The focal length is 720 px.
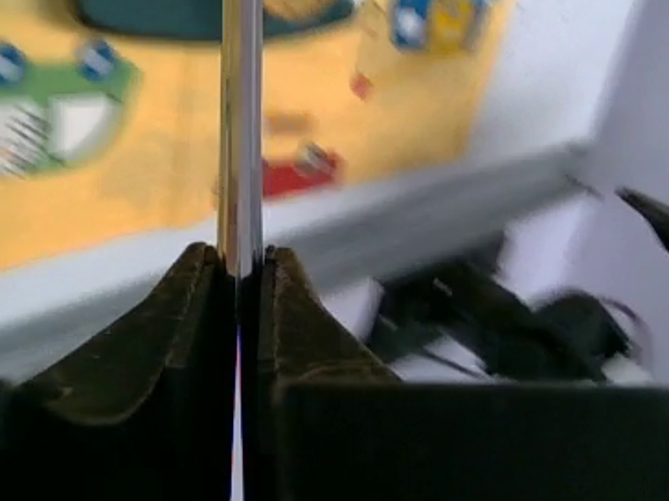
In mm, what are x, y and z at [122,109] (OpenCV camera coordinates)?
(-97, -65, 319)

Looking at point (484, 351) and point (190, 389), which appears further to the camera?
point (484, 351)

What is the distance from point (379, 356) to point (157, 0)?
399mm

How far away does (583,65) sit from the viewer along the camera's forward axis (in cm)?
67.0

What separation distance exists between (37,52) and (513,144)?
45.3 cm

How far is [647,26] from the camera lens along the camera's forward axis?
2.490ft

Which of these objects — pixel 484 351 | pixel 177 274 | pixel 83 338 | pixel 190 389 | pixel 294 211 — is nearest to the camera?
pixel 190 389

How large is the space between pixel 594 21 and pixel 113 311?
495 mm

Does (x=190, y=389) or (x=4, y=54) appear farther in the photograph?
(x=4, y=54)

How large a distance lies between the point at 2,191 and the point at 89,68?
0.064 metres

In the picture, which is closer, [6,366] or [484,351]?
[6,366]

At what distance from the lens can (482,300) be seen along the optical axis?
61.9 cm

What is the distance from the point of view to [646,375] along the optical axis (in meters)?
0.584

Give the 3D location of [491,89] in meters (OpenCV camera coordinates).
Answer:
(0.121, -0.126, 0.563)

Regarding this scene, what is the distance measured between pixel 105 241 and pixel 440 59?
26.4cm

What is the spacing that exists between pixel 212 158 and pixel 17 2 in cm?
13.7

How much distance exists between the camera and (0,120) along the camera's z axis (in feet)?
0.913

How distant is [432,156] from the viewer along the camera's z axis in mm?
545

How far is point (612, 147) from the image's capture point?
818 millimetres

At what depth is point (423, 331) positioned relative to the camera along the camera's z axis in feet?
2.126

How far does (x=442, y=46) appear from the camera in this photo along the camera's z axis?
1.589ft

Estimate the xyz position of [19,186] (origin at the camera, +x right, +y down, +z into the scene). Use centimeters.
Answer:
(-13.6, -2.7, 29.9)

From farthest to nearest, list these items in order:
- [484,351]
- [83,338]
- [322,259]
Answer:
[484,351]
[322,259]
[83,338]
